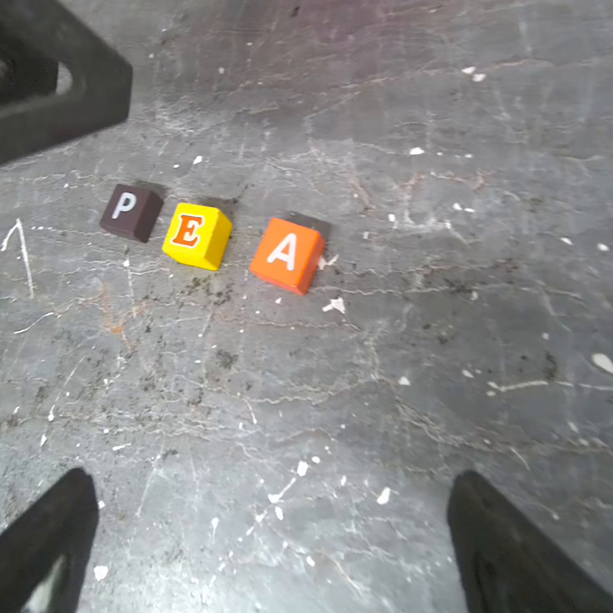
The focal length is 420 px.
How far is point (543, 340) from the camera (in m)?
0.17
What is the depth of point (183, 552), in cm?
19.5
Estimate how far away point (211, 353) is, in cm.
22.5
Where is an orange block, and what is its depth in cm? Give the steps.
Position in the image: (289, 252)
Endpoints: (276, 284), (299, 226)
Apparent span = √((299 - 276)² + (284 - 226)²) = 62 px
Real span ≈ 3.1 cm
Distance = focal length · real span / apparent span = 420 · 3.1 / 62 = 21.0 cm
